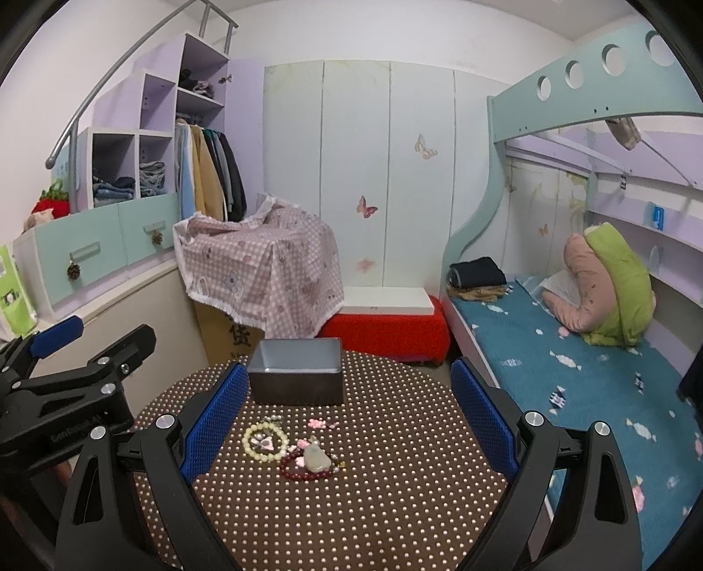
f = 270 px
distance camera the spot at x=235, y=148 approximately 1382 millimeters
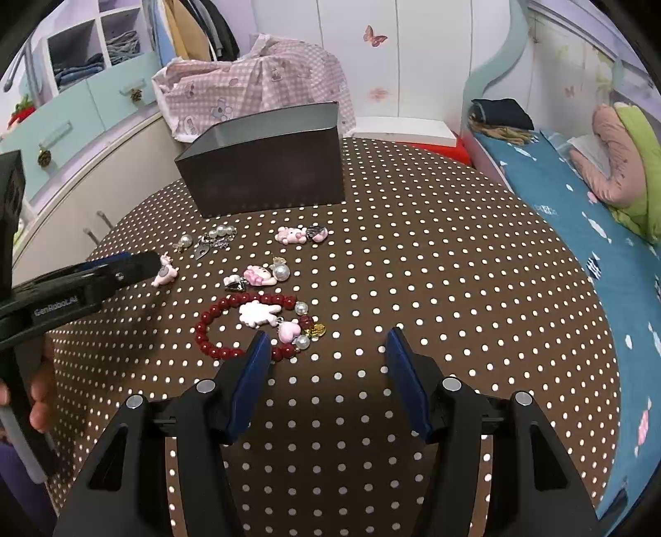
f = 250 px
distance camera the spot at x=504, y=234 approximately 168 millimeters
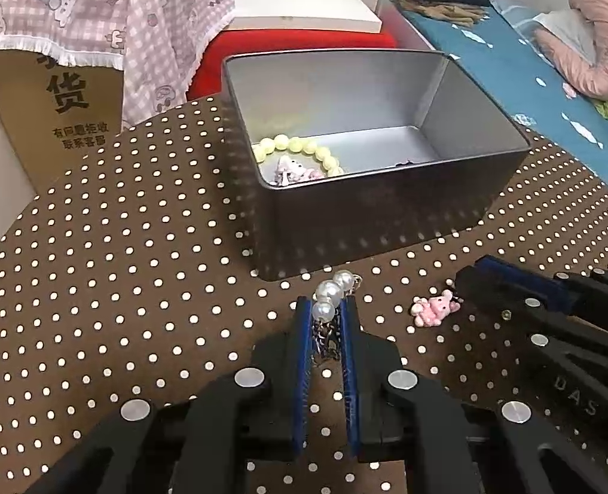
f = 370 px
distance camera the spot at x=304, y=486 approximately 131 millimeters
